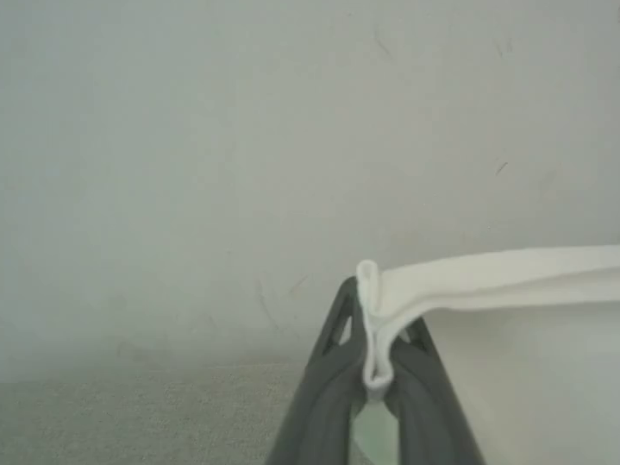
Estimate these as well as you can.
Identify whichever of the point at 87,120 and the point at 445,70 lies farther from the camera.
point at 87,120
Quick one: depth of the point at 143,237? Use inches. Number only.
17.2
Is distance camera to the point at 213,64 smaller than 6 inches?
No
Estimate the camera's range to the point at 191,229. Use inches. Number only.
16.8
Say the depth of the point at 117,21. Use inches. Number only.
13.4
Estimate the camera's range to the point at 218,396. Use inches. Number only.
13.4
